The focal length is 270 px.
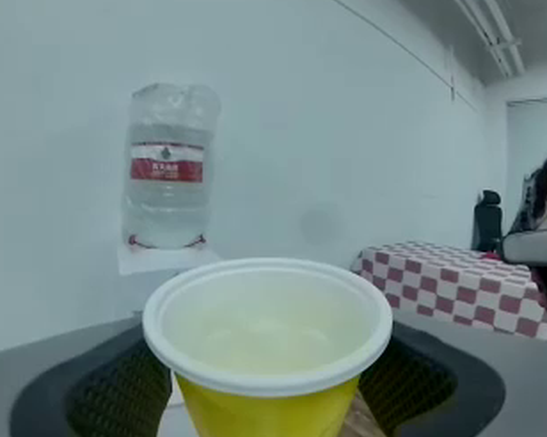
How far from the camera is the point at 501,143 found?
9.714 feet

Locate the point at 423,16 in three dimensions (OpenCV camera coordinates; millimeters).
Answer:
(1316, -1682, 1753)

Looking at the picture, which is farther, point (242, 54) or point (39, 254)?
point (242, 54)

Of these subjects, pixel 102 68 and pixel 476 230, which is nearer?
pixel 102 68

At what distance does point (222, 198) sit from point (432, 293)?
38.80 inches

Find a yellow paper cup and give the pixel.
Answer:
(265, 370)

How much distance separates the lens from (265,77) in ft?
3.228

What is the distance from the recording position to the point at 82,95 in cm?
63.2

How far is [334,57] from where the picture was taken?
1195 millimetres

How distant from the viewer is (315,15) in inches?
42.77

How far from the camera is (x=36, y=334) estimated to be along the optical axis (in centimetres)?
64.1

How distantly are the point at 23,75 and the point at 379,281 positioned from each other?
5.404 feet

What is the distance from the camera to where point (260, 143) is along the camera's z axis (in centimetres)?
102.0

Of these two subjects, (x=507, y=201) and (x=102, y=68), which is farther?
(x=507, y=201)

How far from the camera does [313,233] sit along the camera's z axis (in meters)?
1.252

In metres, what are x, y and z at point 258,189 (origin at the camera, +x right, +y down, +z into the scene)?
(-0.059, -0.115, 1.045)

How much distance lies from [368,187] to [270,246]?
0.701 m

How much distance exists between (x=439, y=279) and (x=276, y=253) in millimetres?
720
